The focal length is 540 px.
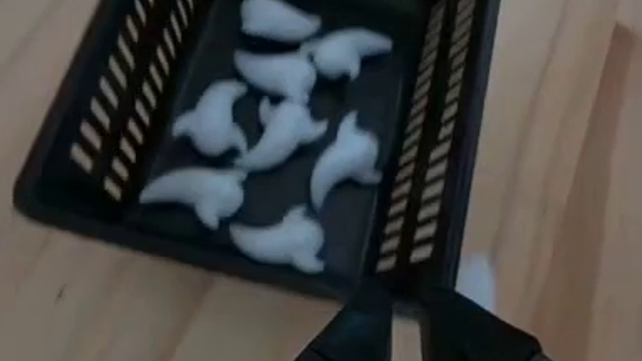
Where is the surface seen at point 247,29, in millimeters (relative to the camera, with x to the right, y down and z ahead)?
(-27, -56, 210)

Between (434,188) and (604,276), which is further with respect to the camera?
(604,276)

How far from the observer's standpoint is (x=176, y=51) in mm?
202

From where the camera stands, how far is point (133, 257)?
18.7 cm

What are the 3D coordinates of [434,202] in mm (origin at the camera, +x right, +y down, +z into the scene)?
(35, 7, 165)

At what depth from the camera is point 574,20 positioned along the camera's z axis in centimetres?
25.4

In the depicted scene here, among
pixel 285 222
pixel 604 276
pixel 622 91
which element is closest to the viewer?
pixel 285 222

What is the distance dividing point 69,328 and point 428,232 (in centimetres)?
11.8

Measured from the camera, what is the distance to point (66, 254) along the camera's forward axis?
0.18 meters

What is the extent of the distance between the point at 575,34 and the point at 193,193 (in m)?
0.19

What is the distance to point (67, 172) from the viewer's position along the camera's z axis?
14.9cm

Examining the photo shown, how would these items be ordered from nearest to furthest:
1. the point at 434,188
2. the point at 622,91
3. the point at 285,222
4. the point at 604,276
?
the point at 434,188, the point at 285,222, the point at 604,276, the point at 622,91

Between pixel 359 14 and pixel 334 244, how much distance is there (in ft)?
0.32

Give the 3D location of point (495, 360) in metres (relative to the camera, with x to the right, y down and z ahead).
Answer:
(0.023, 0.024, 0.069)

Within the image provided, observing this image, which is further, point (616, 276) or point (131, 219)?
point (616, 276)

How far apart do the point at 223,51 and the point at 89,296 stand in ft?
0.33

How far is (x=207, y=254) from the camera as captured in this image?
5.62 inches

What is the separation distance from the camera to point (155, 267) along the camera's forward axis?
187 mm

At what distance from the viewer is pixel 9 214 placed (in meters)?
0.19

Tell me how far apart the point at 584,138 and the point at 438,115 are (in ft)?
0.30

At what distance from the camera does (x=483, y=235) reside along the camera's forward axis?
0.21 meters

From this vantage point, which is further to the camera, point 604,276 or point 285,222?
point 604,276
